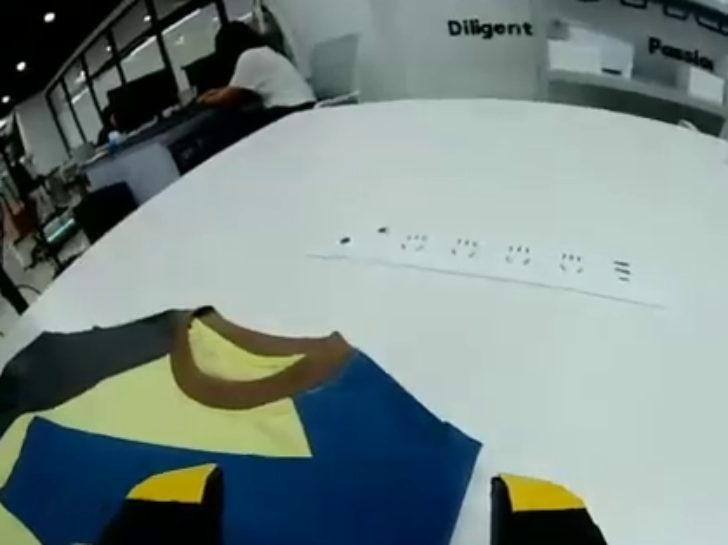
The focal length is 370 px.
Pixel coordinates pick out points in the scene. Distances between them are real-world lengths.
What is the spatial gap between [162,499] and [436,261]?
24.3cm

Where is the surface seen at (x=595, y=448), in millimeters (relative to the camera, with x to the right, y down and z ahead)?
(115, 83, 138)

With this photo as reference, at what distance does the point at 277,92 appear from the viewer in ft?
5.817

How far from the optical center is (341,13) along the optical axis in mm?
1829

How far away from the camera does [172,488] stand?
8.0 cm

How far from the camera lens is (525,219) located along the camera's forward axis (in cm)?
30.7

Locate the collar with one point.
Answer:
(252, 365)

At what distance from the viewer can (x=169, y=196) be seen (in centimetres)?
59.1

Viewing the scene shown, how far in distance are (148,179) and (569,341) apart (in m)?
2.292

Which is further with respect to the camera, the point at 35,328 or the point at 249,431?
the point at 35,328

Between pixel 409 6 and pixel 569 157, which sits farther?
pixel 409 6

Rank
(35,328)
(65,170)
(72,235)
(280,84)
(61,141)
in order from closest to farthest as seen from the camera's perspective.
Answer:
(35,328), (280,84), (72,235), (65,170), (61,141)

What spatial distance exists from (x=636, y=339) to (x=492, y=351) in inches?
3.92

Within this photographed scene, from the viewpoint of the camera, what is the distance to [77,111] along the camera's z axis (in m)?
3.938

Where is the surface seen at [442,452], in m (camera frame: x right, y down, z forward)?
(0.037, 0.083, 0.154)

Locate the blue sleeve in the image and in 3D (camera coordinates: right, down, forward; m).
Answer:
(330, 429), at (-0.017, 0.081, 0.176)

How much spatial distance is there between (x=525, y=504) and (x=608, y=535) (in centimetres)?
8.3

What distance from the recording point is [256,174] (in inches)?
21.71

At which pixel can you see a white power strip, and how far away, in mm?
(487,256), 274 mm

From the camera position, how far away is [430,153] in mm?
475
